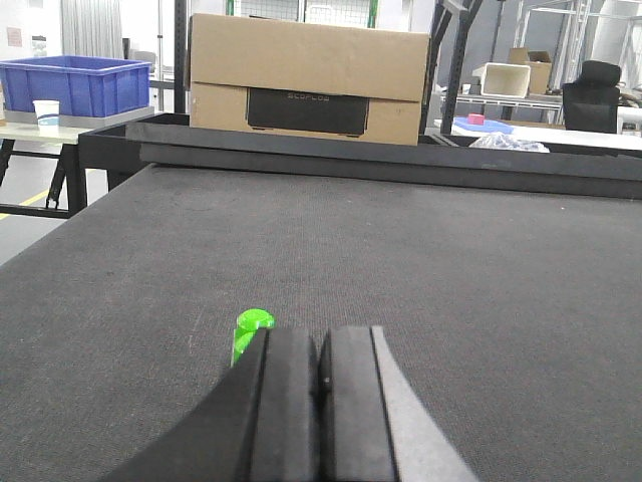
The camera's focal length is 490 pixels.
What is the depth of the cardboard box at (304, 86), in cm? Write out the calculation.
True span ≈ 21.1 cm
Edges: (301, 135), (310, 24)
Span in the image = √((310 - 301)² + (135 - 24)²) = 111 px
Distance = focal length × true span / span in the image = 490 × 21.1 / 111 = 93.1 cm
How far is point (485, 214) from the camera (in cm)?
82.4
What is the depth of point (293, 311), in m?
0.463
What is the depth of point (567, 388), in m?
0.385
